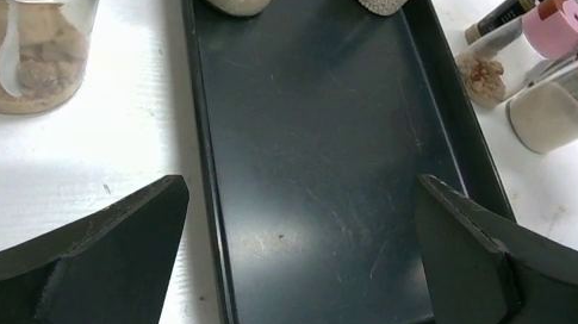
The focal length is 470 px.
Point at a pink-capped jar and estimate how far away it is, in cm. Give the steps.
Location: (507, 58)
Opposite edges: (506, 24), (540, 74)
Span in pixels = √((540 − 506)² + (74 − 24)²) = 60 px
True span ≈ 5.3 cm
Distance = focal length × true span / span in pixels = 470 × 5.3 / 60 = 41.5 cm
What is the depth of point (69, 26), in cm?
19.1
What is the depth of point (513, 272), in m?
0.076
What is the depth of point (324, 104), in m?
0.337
